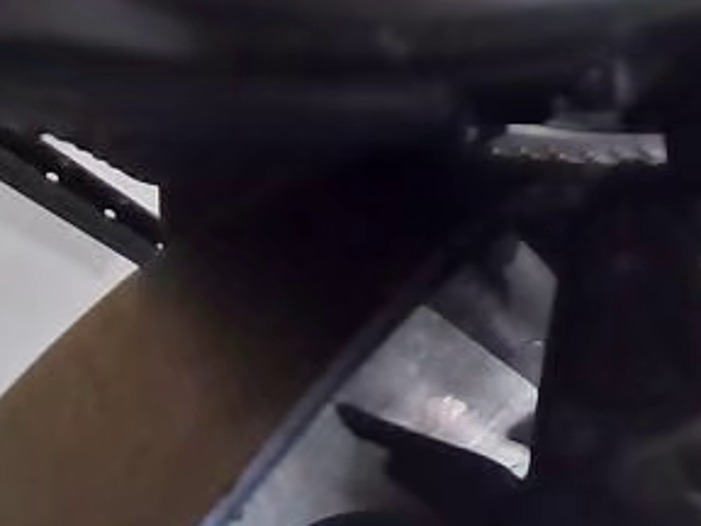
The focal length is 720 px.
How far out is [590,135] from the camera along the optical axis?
64 mm

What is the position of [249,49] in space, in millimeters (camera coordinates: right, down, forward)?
(-7, -15, 54)

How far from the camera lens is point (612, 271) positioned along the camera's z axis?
0.06 meters

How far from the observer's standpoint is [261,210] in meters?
0.07

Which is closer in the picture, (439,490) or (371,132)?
(371,132)

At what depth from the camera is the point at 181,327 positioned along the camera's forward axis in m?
0.07

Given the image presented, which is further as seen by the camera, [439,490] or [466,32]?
[439,490]

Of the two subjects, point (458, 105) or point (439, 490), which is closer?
point (458, 105)

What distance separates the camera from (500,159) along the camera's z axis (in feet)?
0.23

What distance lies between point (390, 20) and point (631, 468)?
4.0cm

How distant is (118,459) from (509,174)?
0.04m

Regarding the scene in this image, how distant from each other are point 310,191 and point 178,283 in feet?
0.05

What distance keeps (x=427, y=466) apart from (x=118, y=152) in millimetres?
47

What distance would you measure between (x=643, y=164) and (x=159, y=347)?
4.6 cm

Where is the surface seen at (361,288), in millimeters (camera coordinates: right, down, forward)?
(1, 3, 66)

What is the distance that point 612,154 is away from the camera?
0.07 m

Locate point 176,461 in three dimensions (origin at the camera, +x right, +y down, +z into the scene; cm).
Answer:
(-1.5, 1.7, 5.9)

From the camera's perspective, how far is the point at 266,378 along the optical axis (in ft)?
0.20

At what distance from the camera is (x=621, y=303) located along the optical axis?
60 mm

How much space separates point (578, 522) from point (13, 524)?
0.05 metres

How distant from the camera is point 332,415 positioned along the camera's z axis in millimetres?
69
